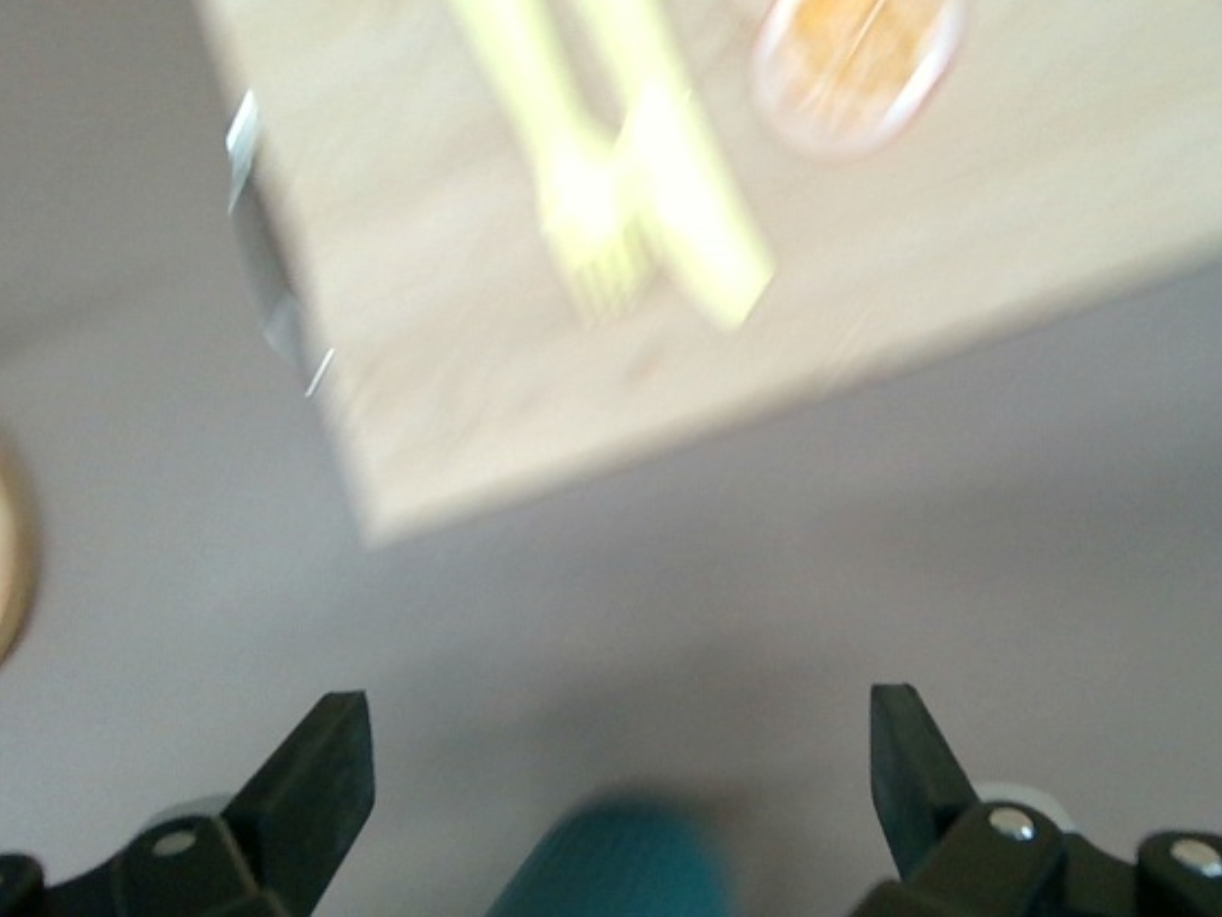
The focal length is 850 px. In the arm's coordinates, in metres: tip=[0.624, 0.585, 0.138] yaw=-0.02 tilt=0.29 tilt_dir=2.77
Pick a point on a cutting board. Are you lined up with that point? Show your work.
Cutting board: at (1119, 132)
Spot straight below the gripper: (749, 558)
Offset right in the image ≈ 0.115 m
Offset up in the image ≈ 0.135 m
Image right, in the arm's axes = (cos(yaw), sin(yaw)) = (cos(-0.02), sin(-0.02)) = (1.000, -0.020)
Image up, in the arm's axes = (-sin(yaw), cos(yaw)) = (0.020, 1.000)
Move = offset right * image right + offset up * image up = 0.115 * (1.000, -0.020) + 0.135 * (0.020, 1.000) = (0.118, 0.133) m
Goal = tip + move = (0.624, 0.585) + (0.118, 0.133) = (0.742, 0.718) m
Distance to move = sqrt(0.118^2 + 0.133^2) = 0.178 m
Lined up (within 0.02 m)? 0.178 >= 0.02, so no
